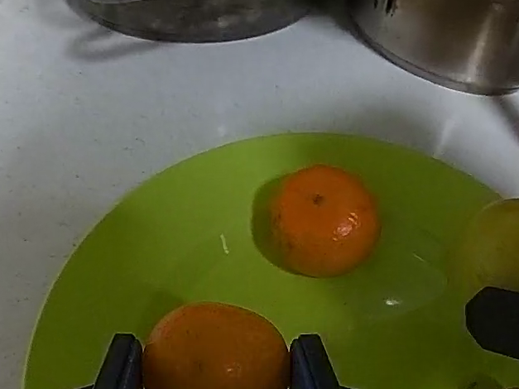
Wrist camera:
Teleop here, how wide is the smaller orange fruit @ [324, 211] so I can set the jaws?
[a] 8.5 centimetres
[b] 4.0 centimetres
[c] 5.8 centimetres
b
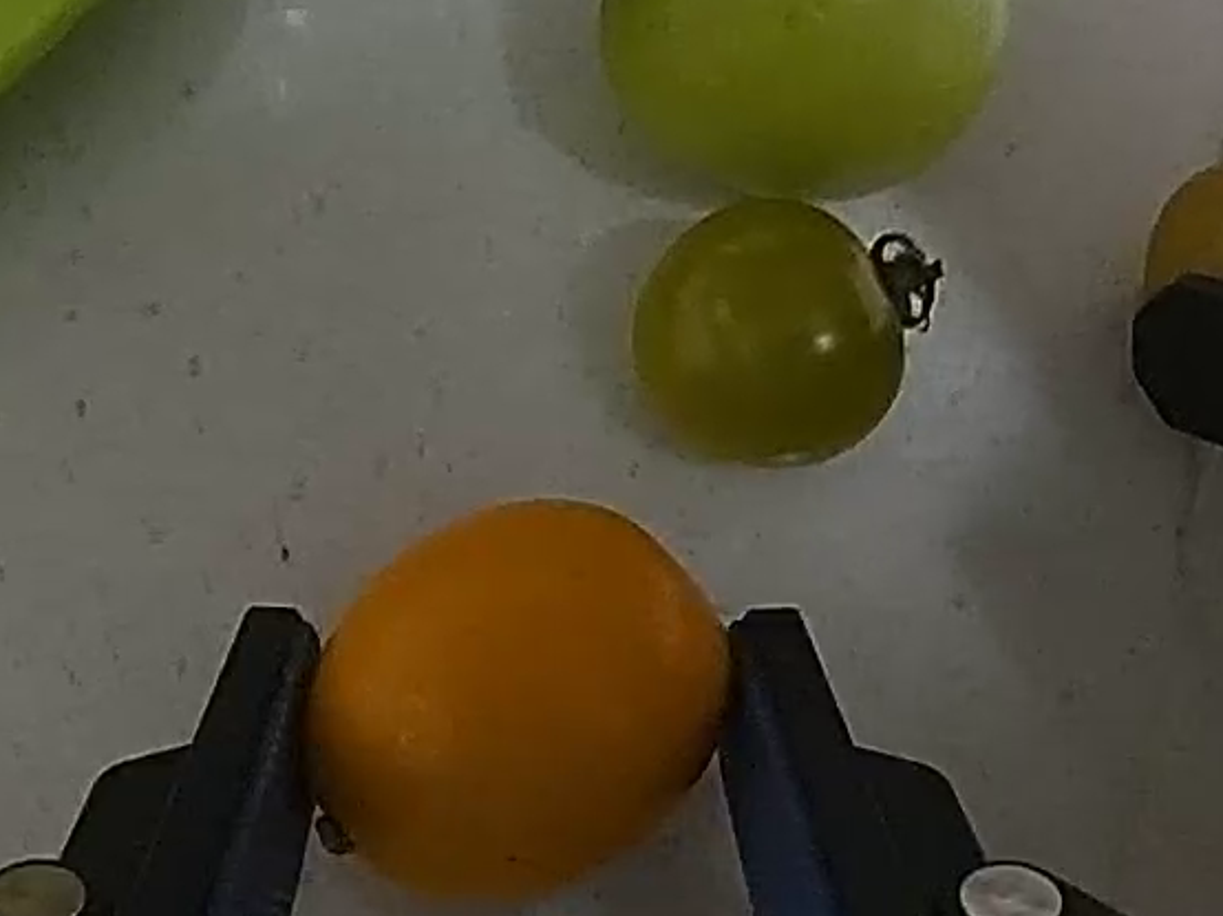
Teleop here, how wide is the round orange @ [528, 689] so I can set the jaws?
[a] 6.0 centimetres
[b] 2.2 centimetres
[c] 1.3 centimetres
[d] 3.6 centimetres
d
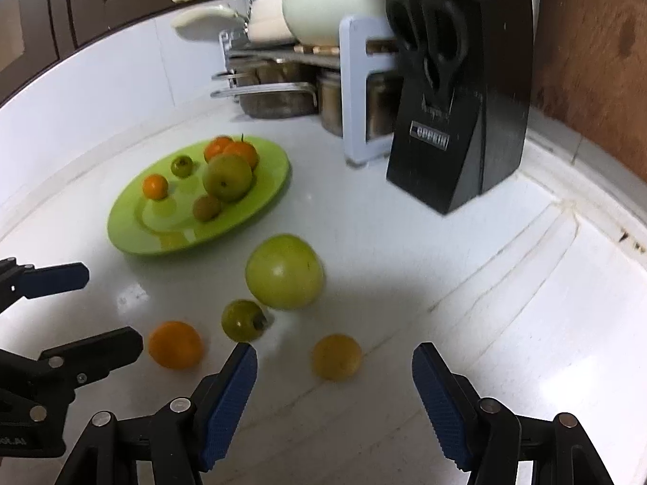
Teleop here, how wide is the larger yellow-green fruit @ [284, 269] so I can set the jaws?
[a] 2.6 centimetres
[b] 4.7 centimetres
b
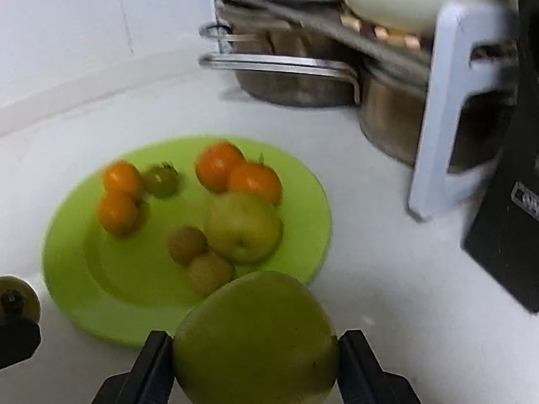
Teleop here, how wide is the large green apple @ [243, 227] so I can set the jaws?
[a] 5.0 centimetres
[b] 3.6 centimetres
a
